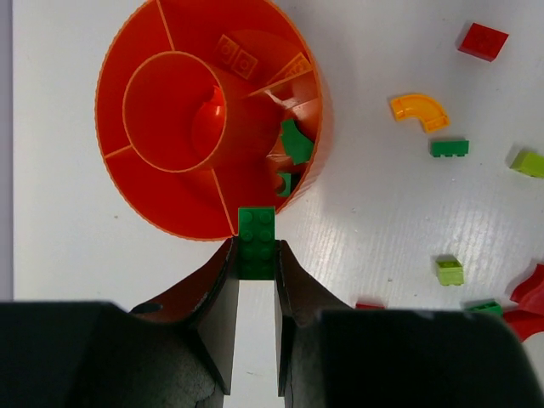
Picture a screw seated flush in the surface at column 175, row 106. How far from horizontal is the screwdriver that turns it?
4 degrees
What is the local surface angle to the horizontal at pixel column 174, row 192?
81 degrees
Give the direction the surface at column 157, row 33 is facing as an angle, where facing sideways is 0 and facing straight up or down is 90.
10 degrees
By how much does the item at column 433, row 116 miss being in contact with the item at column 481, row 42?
0.034m
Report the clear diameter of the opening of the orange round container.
0.059m
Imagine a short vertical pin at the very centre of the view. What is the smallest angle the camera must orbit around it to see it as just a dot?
19 degrees
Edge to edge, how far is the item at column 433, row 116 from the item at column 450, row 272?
0.097m
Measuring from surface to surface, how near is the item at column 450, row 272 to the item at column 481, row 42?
0.140m
